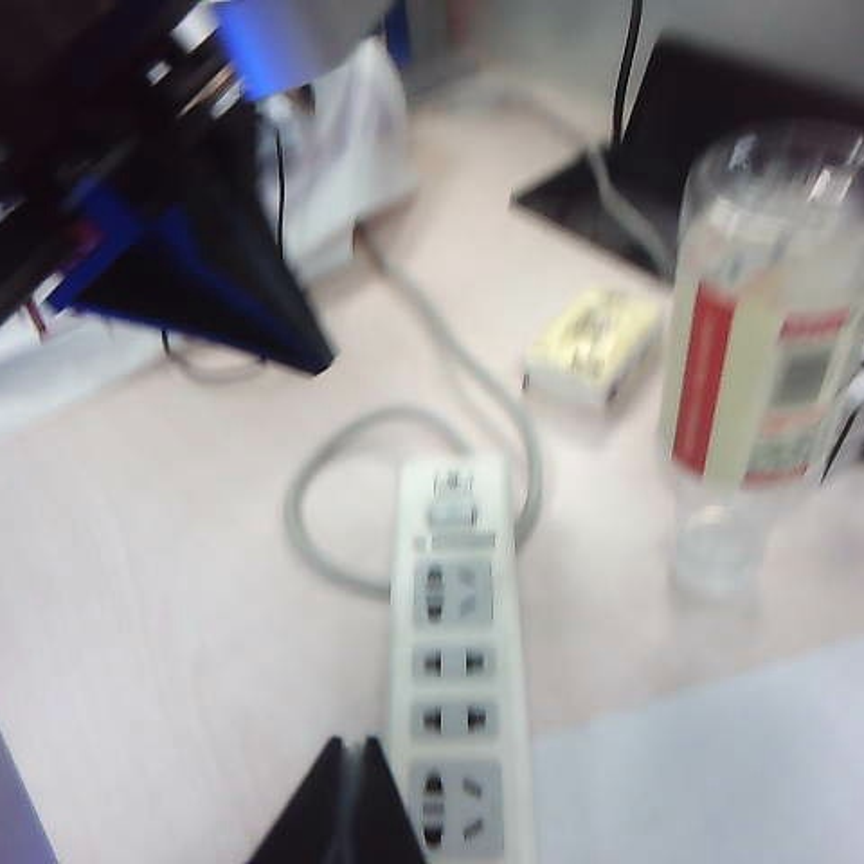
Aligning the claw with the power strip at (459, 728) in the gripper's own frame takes 1.8 centimetres to the right and 18.3 centimetres down.
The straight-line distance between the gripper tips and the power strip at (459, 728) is 23.6 centimetres.
